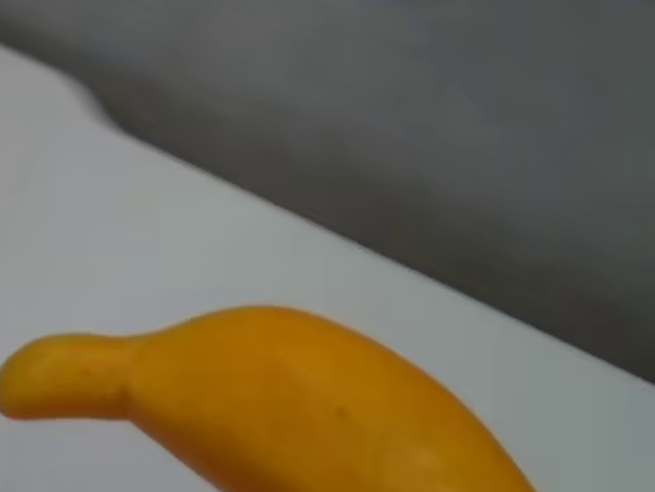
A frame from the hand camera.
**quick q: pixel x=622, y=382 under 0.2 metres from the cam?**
no

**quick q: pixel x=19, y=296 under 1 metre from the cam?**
yes

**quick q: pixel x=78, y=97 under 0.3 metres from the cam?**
no

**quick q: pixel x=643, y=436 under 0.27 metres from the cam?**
no

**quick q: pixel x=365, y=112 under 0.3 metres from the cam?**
no

